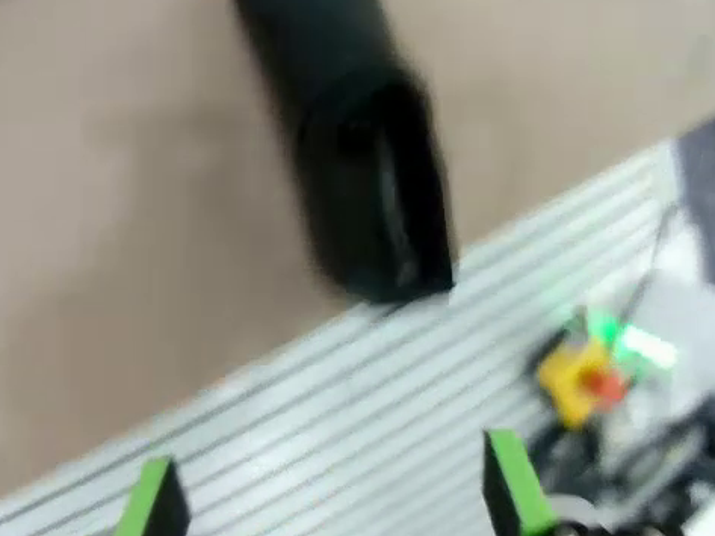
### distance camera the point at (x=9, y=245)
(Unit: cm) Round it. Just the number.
28

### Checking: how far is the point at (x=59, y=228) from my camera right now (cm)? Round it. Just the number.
29

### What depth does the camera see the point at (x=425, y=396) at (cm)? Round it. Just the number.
57

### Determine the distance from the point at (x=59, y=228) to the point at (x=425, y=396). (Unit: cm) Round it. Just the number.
41

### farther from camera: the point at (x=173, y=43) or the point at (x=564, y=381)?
point at (x=564, y=381)

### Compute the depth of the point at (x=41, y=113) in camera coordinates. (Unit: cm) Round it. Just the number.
27

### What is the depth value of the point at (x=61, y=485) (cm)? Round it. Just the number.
44

